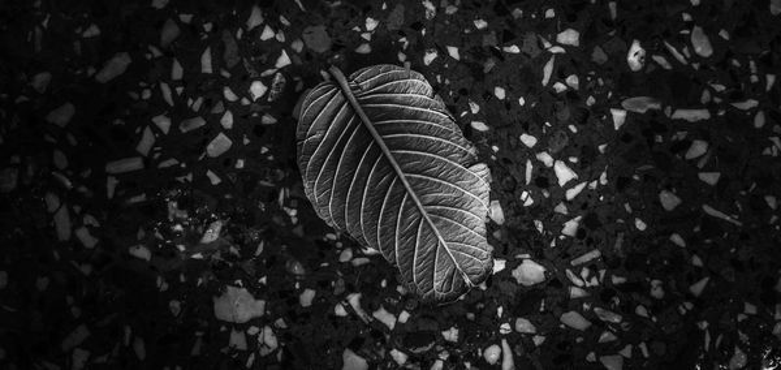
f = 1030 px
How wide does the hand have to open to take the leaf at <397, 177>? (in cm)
around 6 cm
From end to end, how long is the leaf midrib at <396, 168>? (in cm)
around 9 cm
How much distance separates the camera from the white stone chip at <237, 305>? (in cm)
around 37 cm
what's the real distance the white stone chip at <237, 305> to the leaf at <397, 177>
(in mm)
around 75 mm
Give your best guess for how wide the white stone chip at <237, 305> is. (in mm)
around 12 mm
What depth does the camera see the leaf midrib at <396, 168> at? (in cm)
around 36 cm
